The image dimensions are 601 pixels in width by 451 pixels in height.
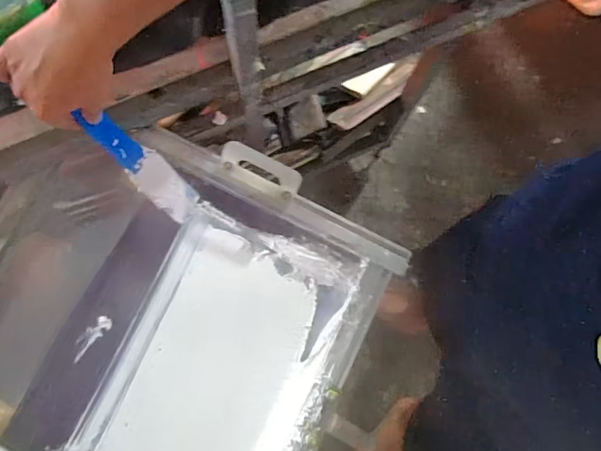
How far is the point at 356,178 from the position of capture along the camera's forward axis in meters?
1.32

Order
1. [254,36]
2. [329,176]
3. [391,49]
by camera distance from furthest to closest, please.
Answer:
[329,176], [391,49], [254,36]

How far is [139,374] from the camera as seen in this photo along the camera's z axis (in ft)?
1.98

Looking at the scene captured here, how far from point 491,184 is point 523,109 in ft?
0.80

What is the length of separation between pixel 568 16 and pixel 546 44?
0.09 meters

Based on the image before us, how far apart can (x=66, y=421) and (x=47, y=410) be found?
0.095ft

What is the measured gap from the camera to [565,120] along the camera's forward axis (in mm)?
1356

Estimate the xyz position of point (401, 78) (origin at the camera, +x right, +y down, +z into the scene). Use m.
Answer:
(0.242, -0.356, 1.080)

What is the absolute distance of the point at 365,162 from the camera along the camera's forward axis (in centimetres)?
133.9

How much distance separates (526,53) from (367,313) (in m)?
1.06

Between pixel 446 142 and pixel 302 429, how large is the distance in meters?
1.04

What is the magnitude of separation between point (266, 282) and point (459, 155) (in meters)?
0.96

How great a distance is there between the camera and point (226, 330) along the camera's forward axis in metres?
0.63

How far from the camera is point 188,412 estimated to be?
605mm

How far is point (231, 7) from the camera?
0.43 metres

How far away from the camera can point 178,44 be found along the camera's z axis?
554mm

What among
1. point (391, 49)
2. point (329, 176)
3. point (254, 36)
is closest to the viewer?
point (254, 36)

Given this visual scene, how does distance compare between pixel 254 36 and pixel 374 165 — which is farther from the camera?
pixel 374 165

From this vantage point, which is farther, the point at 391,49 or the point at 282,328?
the point at 391,49

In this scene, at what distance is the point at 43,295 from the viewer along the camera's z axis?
59.8 centimetres

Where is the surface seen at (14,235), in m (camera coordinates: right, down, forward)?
(-0.385, 0.014, 0.582)

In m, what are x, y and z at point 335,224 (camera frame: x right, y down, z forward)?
(0.047, -0.002, 0.629)

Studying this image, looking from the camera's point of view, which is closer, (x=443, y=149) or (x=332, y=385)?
(x=332, y=385)
